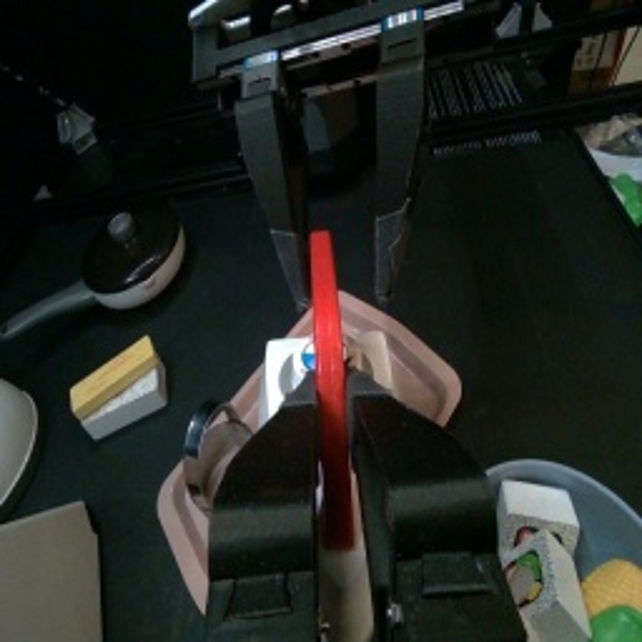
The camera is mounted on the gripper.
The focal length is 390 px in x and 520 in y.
Find the depth of the yellow block @ (119, 382). (in metres) Round it. Number only.
Answer: 0.35
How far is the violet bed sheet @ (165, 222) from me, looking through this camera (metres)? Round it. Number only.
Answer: Not found.
What's the camera depth reading for the pan @ (126, 244) (metres)? Round it. Number only.
Answer: 0.42
